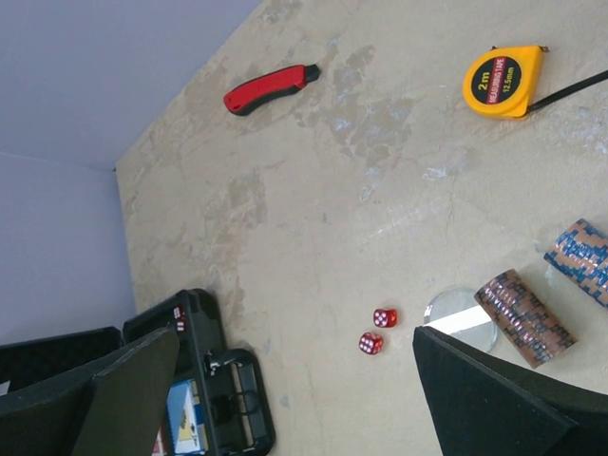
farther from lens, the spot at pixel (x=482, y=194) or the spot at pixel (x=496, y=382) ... spot at pixel (x=482, y=194)
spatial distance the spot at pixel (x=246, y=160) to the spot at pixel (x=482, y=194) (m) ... 0.33
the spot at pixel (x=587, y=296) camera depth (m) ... 0.31
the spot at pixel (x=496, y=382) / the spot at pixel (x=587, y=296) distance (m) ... 0.28
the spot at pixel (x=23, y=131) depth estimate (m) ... 0.70
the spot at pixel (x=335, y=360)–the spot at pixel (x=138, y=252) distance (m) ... 0.48
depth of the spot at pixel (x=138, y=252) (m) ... 0.77
